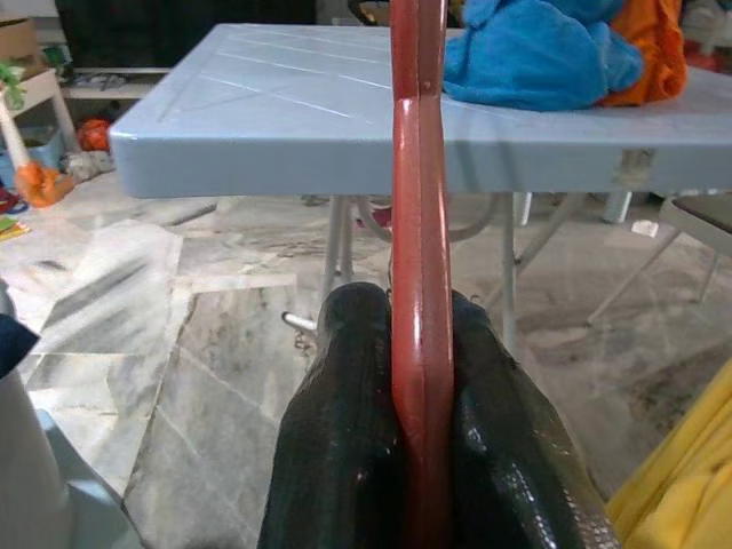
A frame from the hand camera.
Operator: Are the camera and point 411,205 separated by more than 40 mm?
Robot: Yep
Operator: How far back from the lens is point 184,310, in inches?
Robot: Around 52.1 in
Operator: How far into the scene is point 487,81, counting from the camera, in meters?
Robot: Around 0.429 m
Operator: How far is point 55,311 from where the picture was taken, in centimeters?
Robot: Around 129.4 cm
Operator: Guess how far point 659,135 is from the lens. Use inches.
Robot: Around 14.0 in
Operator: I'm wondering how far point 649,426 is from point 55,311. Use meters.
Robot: Around 1.551 m
